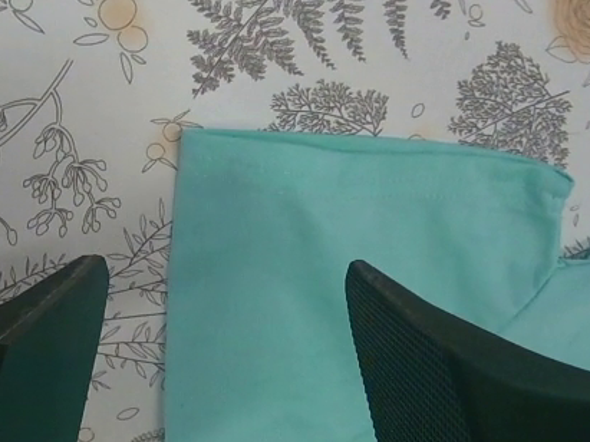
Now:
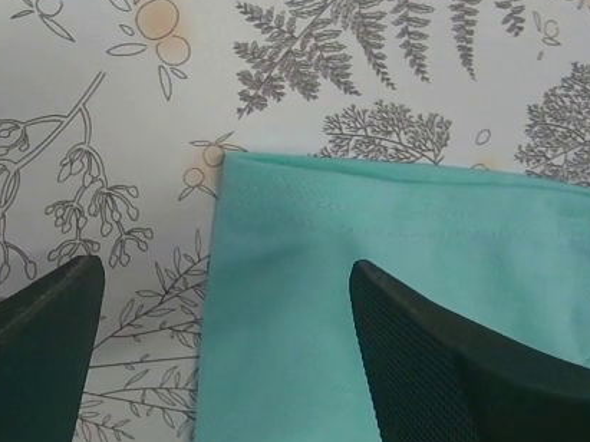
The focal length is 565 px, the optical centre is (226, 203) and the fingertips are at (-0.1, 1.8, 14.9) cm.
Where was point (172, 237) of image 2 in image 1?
[138, 205]
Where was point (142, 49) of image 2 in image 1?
[105, 38]
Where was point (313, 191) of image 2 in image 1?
[264, 162]
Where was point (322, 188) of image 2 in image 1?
[272, 159]
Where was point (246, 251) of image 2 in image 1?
[205, 217]
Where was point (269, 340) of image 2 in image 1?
[229, 299]
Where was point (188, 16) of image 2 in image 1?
[145, 8]
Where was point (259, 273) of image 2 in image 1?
[217, 236]
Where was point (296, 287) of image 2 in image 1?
[252, 249]
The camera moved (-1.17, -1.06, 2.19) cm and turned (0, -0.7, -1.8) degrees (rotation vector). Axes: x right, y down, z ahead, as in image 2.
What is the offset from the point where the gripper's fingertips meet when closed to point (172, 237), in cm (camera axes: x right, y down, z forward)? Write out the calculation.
In image 1: (138, 205)
Lens distortion: small
With the camera's turn undone = (138, 205) rotated by (0, 0.7, 1.8) degrees = (145, 202)
Parallax in y = 202 - 237 = -35 px
Pixels from centre = 202 - 203 = -1 px
Depth = (focal length * move down - pixels from centre * move ahead) / parallax = (565 * (-1.06) - (-1) * 2.19) / (-35) = (-598.9 - (-2.19)) / (-35) = -596.71 / (-35) = 17.0 cm
Right of the camera = (x - centre x) * depth / focal length = (172 - 226) * 17.0 / 565 = -1.6 cm
Down from the camera = (y - centre y) * depth / focal length = (237 - 203) * 17.0 / 565 = 1.0 cm
From the fingertips = (right, down, depth) - fingertips = (-1.6, 1.0, 17.0) - (-0.1, 1.8, 14.9) = (-1.5, -0.8, 2.1) cm
Between the fingers? no
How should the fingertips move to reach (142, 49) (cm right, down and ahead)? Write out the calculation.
In image 1: (105, 38)
Lens distortion: small
With the camera's turn undone = (105, 38) rotated by (0, 0.7, 1.8) degrees = (117, 35)
Parallax in x = 117 - 142 = -25 px
Pixels from centre = 117 - 226 = -109 px
Depth = (focal length * move right - pixels from centre * move ahead) / parallax = (565 * (-1.17) - (-109) * 2.19) / (-25) = (-661.05 - (-238.71)) / (-25) = -422.34 / (-25) = 16.9 cm
Right of the camera = (x - centre x) * depth / focal length = (142 - 226) * 16.9 / 565 = -2.5 cm
Down from the camera = (y - centre y) * depth / focal length = (49 - 203) * 16.9 / 565 = -4.6 cm
From the fingertips = (right, down, depth) - fingertips = (-2.5, -4.6, 16.9) - (-0.1, 1.8, 14.9) = (-2.4, -6.4, 2.0) cm
Between the fingers? no
